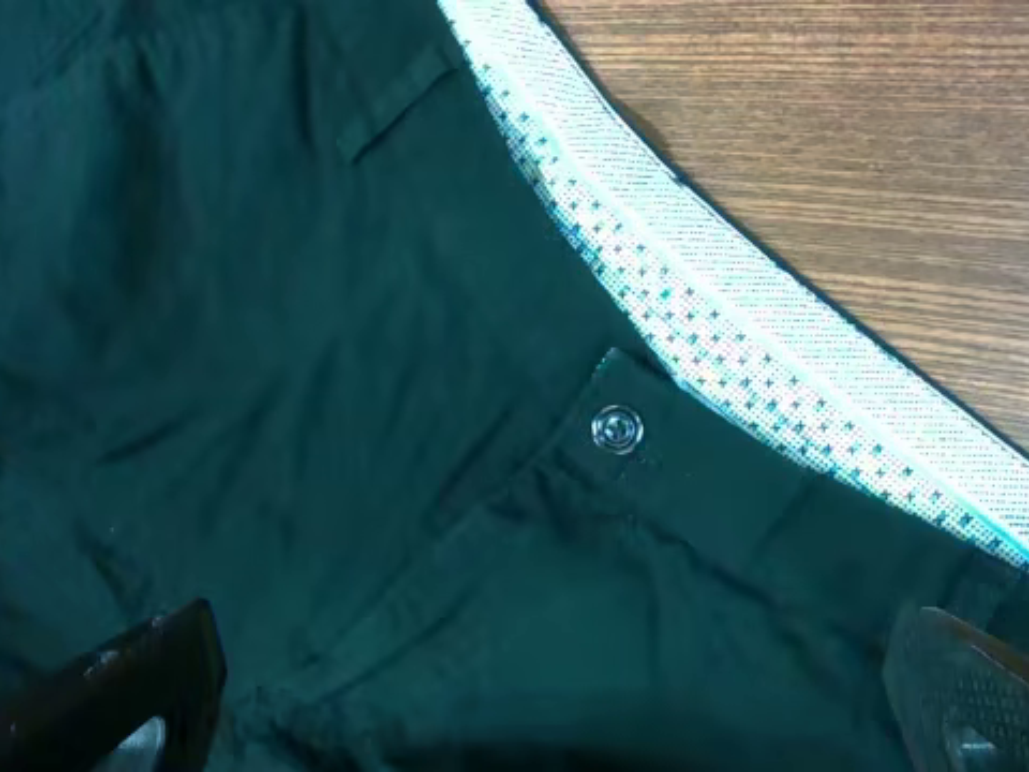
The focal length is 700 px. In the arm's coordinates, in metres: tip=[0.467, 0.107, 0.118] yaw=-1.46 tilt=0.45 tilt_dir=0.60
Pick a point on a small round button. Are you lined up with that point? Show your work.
Small round button: at (616, 425)
Where the gripper would land: (661, 482)
Error right in the image: about -0.014 m
Error up in the image: about 0.018 m
Image right, in the arm's axes = (cos(yaw), sin(yaw)) = (cos(-1.46), sin(-1.46)) = (0.111, -0.994)
Image up, in the arm's axes = (-sin(yaw), cos(yaw)) = (0.994, 0.111)
Move = error right * image right + error up * image up = -0.014 * (0.111, -0.994) + 0.018 * (0.994, 0.111) = (0.016, 0.016) m
Target = tip + move = (0.467, 0.107) + (0.016, 0.016) = (0.483, 0.123) m
Distance to move = sqrt(0.016^2 + 0.016^2) = 0.023 m
Lined up (within 0.02 m)? 0.023 >= 0.02, so no
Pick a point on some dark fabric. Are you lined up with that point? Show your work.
Dark fabric: at (269, 346)
Where the gripper would land: (661, 482)
Error right in the image: about -0.141 m
Error up in the image: about 0.043 m
Image right, in the arm's axes = (cos(yaw), sin(yaw)) = (cos(-1.46), sin(-1.46)) = (0.111, -0.994)
Image up, in the arm's axes = (-sin(yaw), cos(yaw)) = (0.994, 0.111)
Move = error right * image right + error up * image up = -0.141 * (0.111, -0.994) + 0.043 * (0.994, 0.111) = (0.027, 0.145) m
Target = tip + move = (0.467, 0.107) + (0.027, 0.145) = (0.494, 0.252) m
Distance to move = sqrt(0.027^2 + 0.145^2) = 0.147 m
Lined up (within 0.02 m)? 0.147 >= 0.02, so no
